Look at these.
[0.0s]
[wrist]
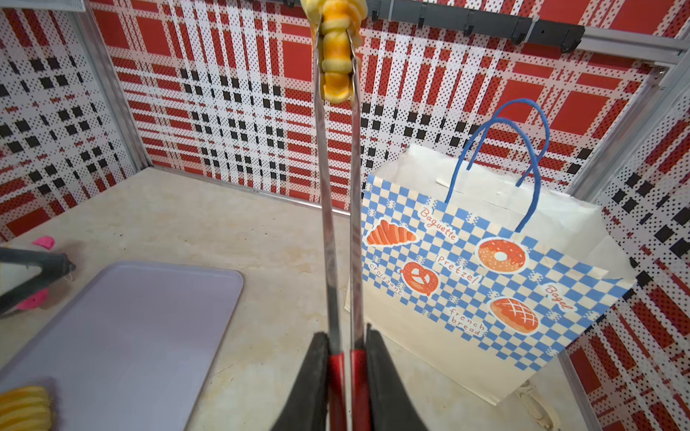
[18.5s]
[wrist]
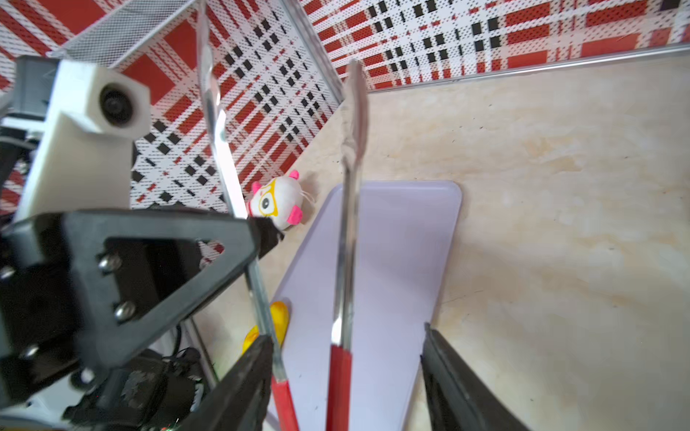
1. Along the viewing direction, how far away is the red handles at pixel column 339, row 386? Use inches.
I'd say 3.6 inches.
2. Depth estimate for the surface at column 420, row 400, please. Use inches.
Approximately 10.2 inches.
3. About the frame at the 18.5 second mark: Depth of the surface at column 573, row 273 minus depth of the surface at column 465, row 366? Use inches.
Just about 7.2 inches.
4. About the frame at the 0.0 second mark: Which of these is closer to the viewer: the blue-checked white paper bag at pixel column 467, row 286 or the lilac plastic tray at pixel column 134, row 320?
The blue-checked white paper bag is closer.
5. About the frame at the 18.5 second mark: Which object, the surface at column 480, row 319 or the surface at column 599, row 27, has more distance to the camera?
The surface at column 599, row 27.
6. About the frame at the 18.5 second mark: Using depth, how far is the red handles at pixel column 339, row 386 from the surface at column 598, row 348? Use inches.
Close to 10.3 inches.
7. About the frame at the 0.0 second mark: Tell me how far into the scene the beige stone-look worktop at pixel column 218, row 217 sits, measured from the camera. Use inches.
Maybe 25.1 inches.
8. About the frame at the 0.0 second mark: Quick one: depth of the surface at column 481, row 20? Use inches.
Roughly 15.9 inches from the viewpoint.
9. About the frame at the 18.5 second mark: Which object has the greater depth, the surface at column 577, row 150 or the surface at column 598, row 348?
Looks like the surface at column 577, row 150.
